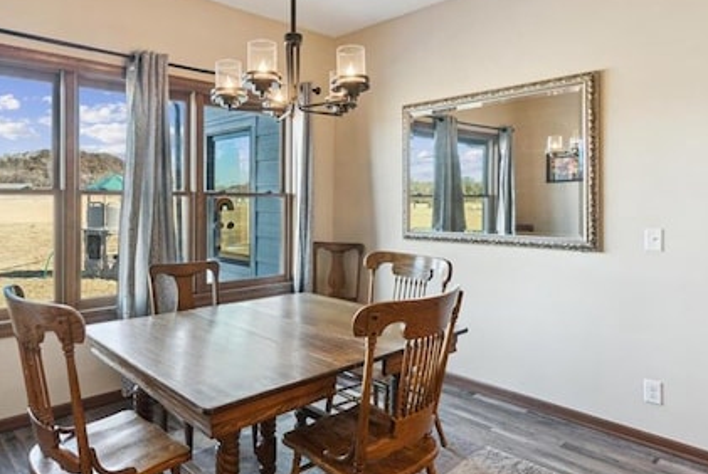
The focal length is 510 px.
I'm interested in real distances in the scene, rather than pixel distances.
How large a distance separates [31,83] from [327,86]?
2445 mm

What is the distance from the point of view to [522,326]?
3.59 m

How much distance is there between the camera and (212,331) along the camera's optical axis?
226 centimetres

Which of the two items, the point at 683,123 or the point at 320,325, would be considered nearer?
the point at 320,325

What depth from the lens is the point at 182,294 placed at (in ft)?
9.25

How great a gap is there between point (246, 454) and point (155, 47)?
103 inches

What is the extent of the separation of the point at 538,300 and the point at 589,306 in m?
0.29

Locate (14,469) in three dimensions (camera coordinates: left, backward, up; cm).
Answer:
(167, -235, -114)

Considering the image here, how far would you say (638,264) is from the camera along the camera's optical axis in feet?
10.2

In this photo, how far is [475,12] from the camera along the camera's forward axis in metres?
3.65

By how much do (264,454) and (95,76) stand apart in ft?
8.03

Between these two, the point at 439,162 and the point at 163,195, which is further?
the point at 439,162

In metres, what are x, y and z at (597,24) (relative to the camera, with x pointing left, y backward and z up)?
(-1.42, -3.15, 1.28)

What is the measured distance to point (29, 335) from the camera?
148cm

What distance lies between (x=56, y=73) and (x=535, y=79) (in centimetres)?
305

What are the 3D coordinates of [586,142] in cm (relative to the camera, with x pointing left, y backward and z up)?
(-137, -324, 59)

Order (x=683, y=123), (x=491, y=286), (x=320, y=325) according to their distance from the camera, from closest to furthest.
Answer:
(x=320, y=325), (x=683, y=123), (x=491, y=286)

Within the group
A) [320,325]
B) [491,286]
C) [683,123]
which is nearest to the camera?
[320,325]

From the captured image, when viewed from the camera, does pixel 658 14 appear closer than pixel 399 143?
Yes

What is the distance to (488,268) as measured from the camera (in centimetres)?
372

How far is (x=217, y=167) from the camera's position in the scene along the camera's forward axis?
12.6 ft

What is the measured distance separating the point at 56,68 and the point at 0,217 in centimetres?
96

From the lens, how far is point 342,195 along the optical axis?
4612mm
